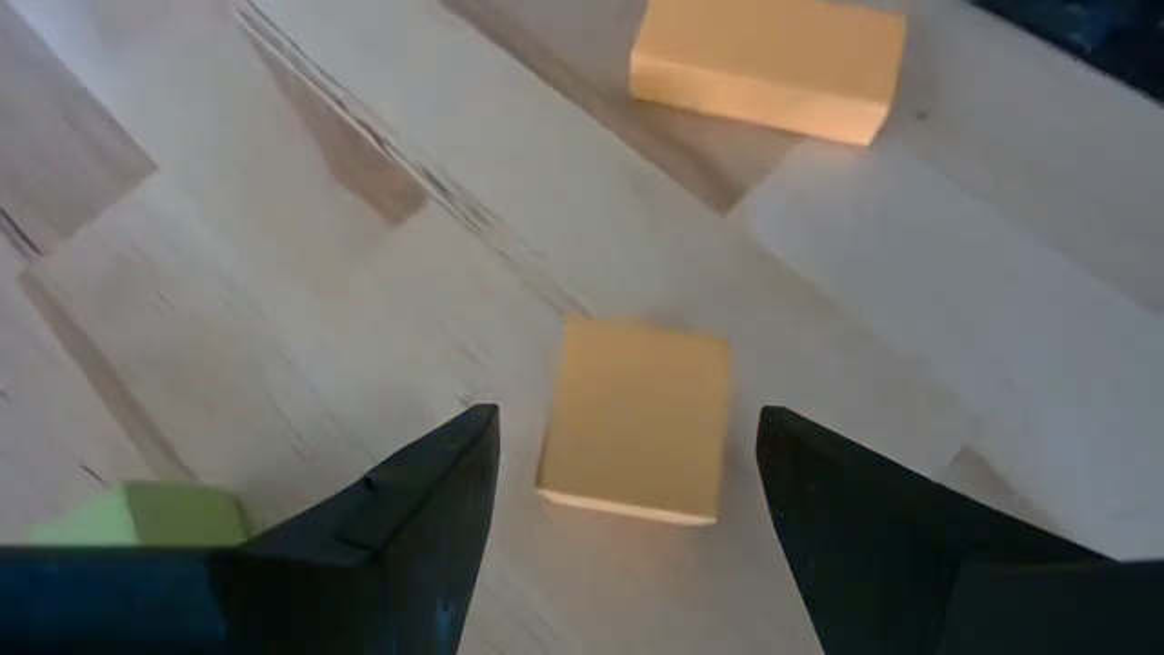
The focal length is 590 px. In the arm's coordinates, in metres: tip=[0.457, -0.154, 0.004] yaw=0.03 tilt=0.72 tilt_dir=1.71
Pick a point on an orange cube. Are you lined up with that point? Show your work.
Orange cube: at (637, 423)
Where the gripper would land if it went straight down: (640, 435)
Offset right in the picture ≈ 0.000 m
Offset up in the picture ≈ 0.000 m
Picture right, in the arm's axes = (cos(yaw), sin(yaw)) = (cos(0.03), sin(0.03)) = (1.000, 0.030)
Picture up, in the arm's axes = (-sin(yaw), cos(yaw)) = (-0.030, 1.000)
Move = offset right × picture right + offset up × picture up = 0.000 × (1.000, 0.030) + 0.000 × (-0.030, 1.000) = (0.000, 0.000) m
Goal = tip + move = (0.457, -0.154) + (0.000, 0.000) = (0.457, -0.154) m
Distance to move = √(0.000² + 0.000²) = 0.000 m
Lined up (within 0.02 m)? 0.000 < 0.02, so yes
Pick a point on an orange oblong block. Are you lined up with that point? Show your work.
Orange oblong block: at (768, 68)
Where the gripper would land if it went straight down: (640, 435)
Offset right in the picture ≈ 0.033 m
Offset up in the picture ≈ 0.084 m
Picture right, in the arm's axes = (cos(yaw), sin(yaw)) = (cos(0.03), sin(0.03)) = (1.000, 0.030)
Picture up, in the arm's axes = (-sin(yaw), cos(yaw)) = (-0.030, 1.000)
Move = offset right × picture right + offset up × picture up = 0.033 × (1.000, 0.030) + 0.084 × (-0.030, 1.000) = (0.030, 0.085) m
Goal = tip + move = (0.457, -0.154) + (0.030, 0.085) = (0.487, -0.069) m
Distance to move = √(0.030² + 0.085²) = 0.090 m
Lined up (within 0.02 m)? 0.090 ≥ 0.02, so no
